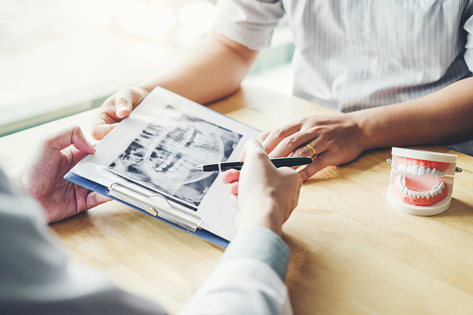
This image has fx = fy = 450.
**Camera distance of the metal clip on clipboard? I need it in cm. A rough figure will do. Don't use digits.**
forty-six centimetres

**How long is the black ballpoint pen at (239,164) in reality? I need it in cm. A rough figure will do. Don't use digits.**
fourteen centimetres

